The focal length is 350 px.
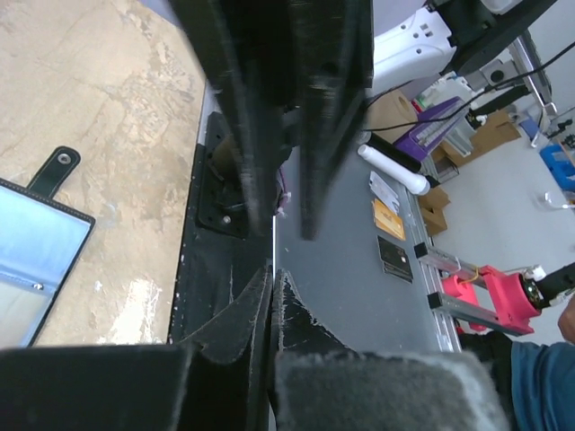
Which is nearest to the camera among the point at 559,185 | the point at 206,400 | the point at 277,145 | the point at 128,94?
the point at 206,400

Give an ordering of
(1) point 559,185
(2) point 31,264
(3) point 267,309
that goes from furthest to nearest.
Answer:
(1) point 559,185 → (2) point 31,264 → (3) point 267,309

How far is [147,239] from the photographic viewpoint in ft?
1.209

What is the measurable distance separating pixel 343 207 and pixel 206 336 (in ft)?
1.891

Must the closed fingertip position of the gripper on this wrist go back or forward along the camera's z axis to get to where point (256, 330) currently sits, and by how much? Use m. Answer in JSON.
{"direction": "back", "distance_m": 0.065}

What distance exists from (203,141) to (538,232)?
249.0 cm

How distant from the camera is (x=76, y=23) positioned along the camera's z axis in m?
0.440

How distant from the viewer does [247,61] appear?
0.151m

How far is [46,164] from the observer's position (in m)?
0.312

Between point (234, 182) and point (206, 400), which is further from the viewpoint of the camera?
point (234, 182)

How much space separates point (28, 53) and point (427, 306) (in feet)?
2.357

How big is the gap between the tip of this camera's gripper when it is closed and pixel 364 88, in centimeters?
10.1

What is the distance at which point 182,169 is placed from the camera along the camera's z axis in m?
0.445

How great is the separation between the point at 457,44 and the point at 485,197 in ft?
8.422

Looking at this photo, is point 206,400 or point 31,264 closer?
point 206,400

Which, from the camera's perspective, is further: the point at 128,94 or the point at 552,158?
the point at 552,158

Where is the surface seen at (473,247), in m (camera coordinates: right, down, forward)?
(1.321, 0.212, 2.547)

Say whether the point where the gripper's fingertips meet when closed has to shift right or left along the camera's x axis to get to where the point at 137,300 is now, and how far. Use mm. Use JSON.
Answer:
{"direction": "left", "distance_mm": 141}

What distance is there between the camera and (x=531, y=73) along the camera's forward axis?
0.492 metres

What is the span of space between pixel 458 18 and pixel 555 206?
2.406 m

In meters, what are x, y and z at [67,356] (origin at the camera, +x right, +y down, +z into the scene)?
(-0.021, 0.013, 0.032)

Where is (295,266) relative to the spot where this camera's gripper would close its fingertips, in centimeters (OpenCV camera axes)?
(1.1, 4.2, 33.9)

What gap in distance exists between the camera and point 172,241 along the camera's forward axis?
15.26 inches

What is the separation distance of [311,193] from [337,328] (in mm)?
369

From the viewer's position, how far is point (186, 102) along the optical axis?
50.8 cm

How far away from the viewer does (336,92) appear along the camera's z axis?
13.8 cm

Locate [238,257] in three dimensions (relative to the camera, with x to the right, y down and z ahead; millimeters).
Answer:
(-67, 48, 430)
